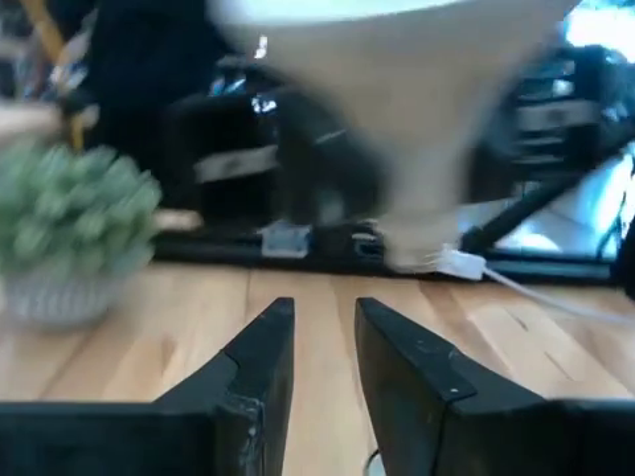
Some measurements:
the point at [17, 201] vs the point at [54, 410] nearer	The point at [54, 410]
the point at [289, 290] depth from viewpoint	453mm
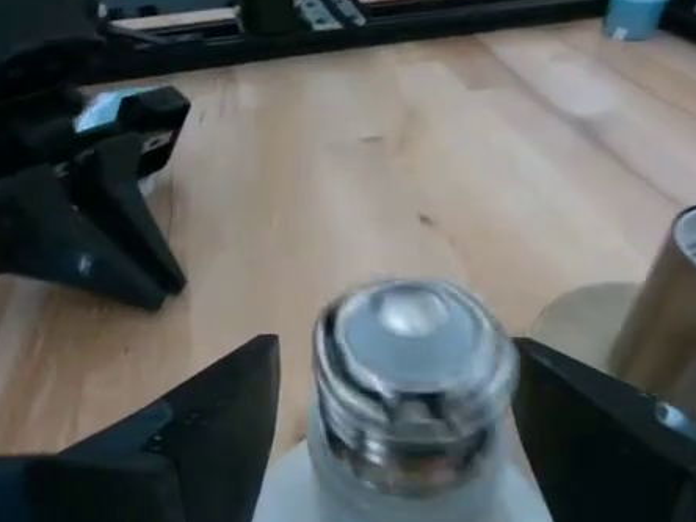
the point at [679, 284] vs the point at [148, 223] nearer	The point at [679, 284]
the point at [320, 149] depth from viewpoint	323mm
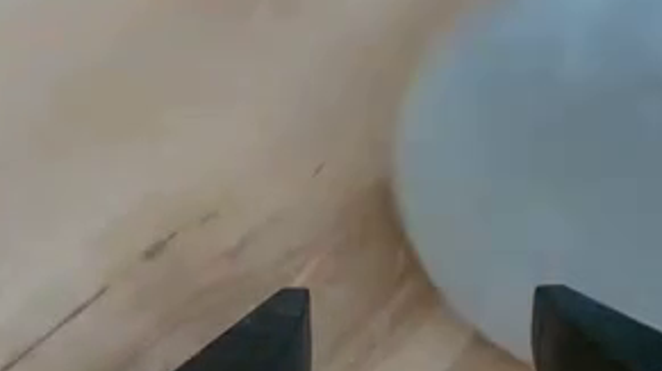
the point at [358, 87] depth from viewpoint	230mm
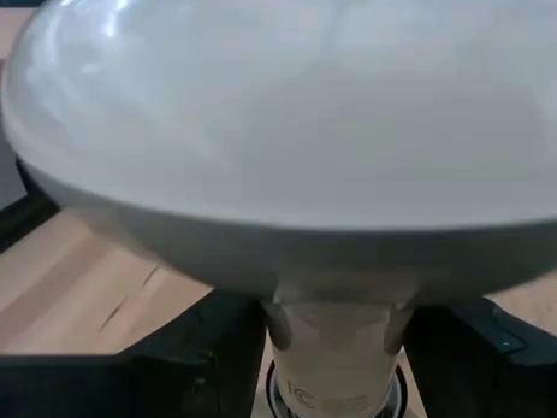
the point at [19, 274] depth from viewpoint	293mm
